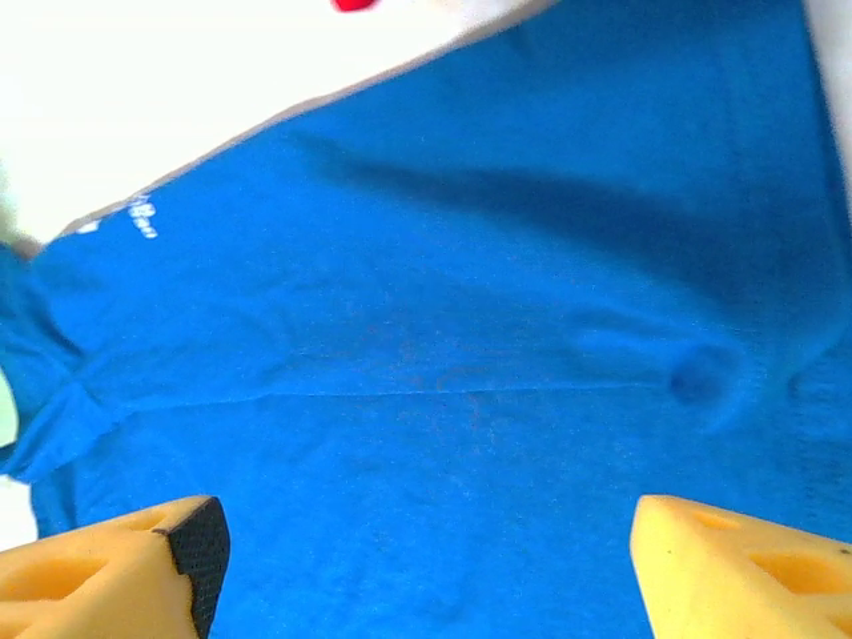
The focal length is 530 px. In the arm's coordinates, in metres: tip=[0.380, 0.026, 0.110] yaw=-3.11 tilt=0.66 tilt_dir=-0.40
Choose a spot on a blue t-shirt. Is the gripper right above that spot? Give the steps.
Blue t-shirt: pixel (439, 266)
Spot straight below the gripper: (603, 381)
Error right in the picture ~ -0.064 m
Error up in the picture ~ 0.036 m
Picture right, in the arm's axes = (cos(yaw), sin(yaw)) = (cos(-3.11), sin(-3.11)) = (-1.000, -0.032)
Picture up, in the arm's axes = (-sin(yaw), cos(yaw)) = (0.032, -1.000)
Move = error right * picture right + error up * picture up = -0.064 * (-1.000, -0.032) + 0.036 * (0.032, -1.000) = (0.065, -0.034) m
Goal = tip + move = (0.380, 0.026) + (0.065, -0.034) = (0.445, -0.008) m
Distance to move = sqrt(0.065**2 + (-0.034)**2) = 0.073 m
Lined up (within 0.02 m)? 0.073 >= 0.02, so no
